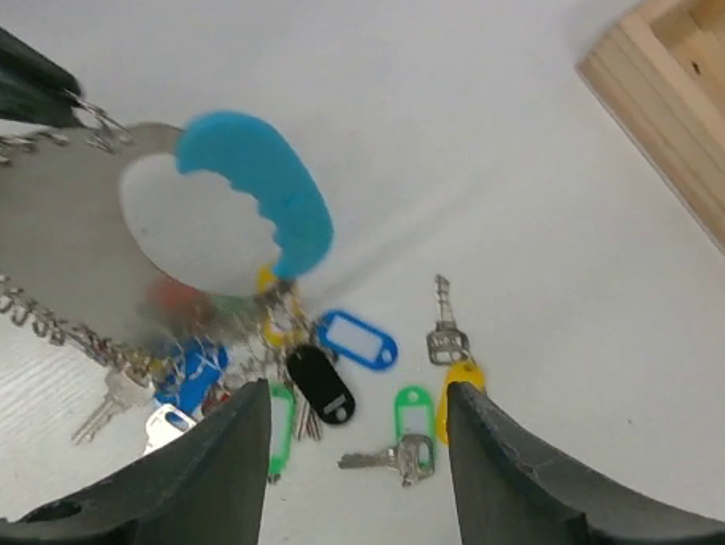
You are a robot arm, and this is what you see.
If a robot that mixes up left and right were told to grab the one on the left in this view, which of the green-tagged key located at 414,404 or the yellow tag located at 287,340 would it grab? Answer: The green-tagged key
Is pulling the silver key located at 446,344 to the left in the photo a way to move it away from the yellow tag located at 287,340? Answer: No
